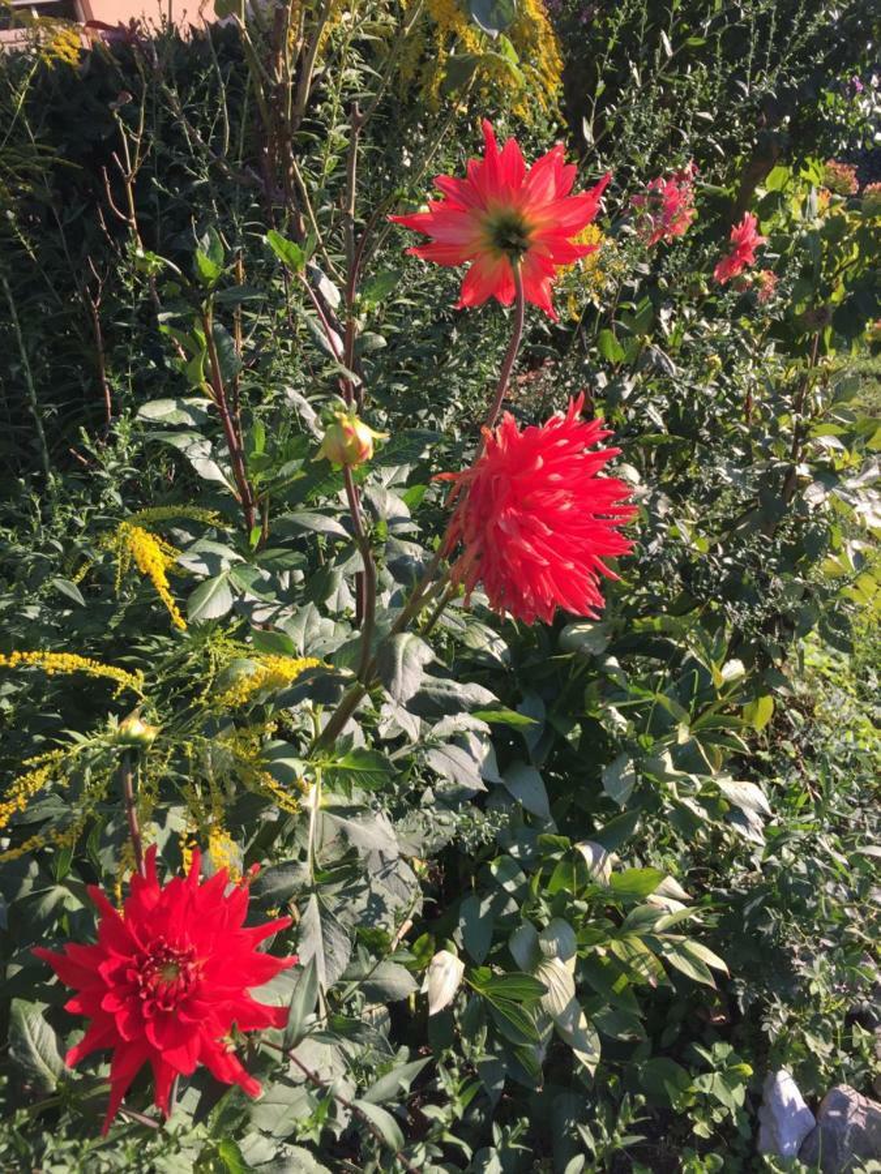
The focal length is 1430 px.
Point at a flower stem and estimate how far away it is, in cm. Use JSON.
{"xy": [367, 573], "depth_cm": 95.2}
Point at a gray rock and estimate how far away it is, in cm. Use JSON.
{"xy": [782, 1115], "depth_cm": 133.1}
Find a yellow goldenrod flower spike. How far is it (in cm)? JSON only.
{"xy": [149, 562], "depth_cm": 100.1}
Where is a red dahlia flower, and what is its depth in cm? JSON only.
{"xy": [170, 981], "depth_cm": 82.0}
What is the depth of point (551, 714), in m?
1.470
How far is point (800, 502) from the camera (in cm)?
158.3
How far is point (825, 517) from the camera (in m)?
1.606
